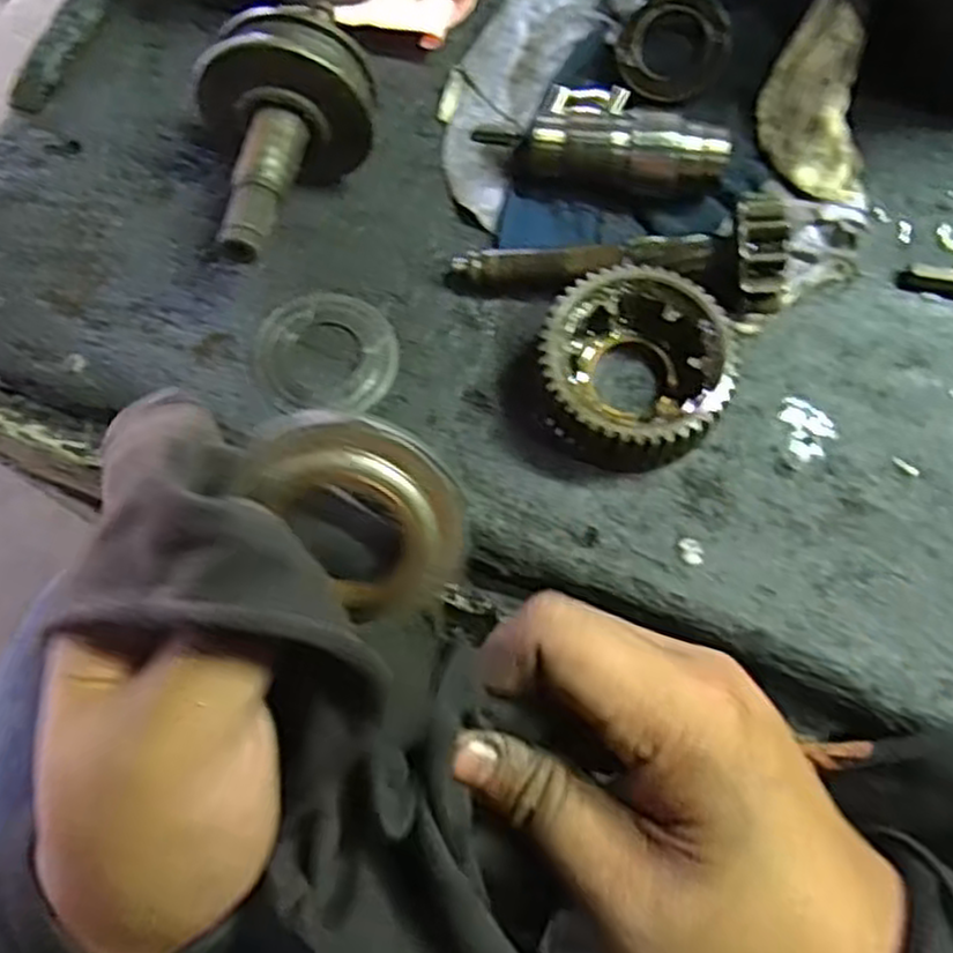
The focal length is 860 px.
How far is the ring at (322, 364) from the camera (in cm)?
31.0
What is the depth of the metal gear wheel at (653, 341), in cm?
28.7
